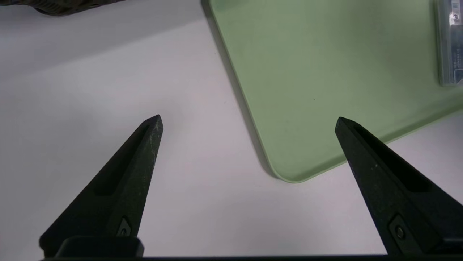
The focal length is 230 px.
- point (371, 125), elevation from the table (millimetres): 0
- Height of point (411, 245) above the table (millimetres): 212
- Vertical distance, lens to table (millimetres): 275
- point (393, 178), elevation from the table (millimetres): 205
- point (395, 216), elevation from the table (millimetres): 205
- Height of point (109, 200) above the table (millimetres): 200
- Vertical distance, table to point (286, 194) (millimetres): 0
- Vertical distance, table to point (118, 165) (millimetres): 186
